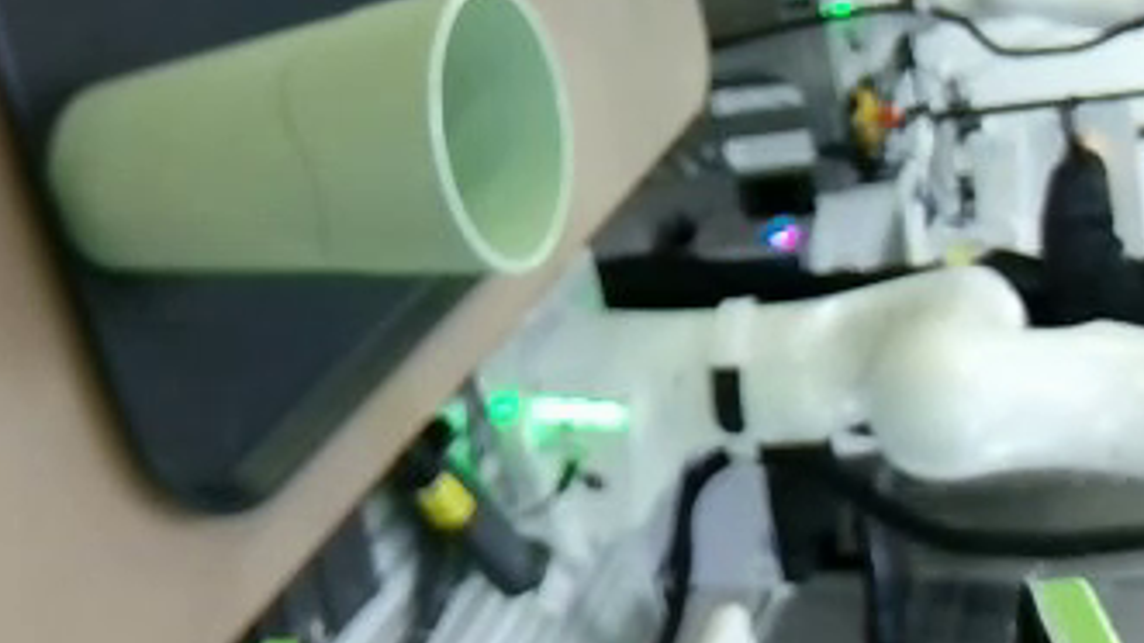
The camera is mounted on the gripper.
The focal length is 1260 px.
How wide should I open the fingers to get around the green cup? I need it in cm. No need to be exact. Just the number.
7
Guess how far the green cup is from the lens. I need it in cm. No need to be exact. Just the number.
34
